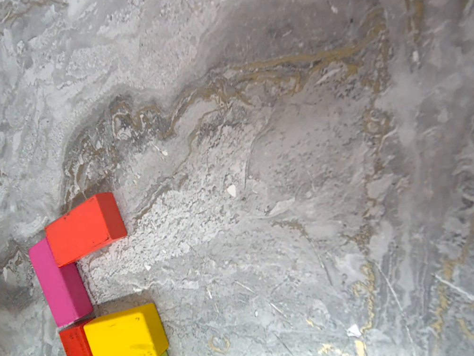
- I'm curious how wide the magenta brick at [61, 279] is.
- about 3.2 cm
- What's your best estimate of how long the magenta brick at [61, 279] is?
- about 6.0 cm
